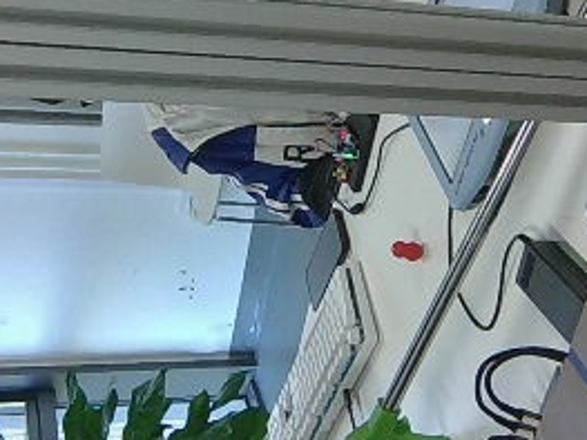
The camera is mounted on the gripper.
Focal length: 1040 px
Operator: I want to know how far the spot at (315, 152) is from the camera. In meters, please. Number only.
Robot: 1.71
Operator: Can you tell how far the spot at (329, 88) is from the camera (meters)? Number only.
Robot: 0.58
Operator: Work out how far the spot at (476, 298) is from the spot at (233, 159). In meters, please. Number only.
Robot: 0.72
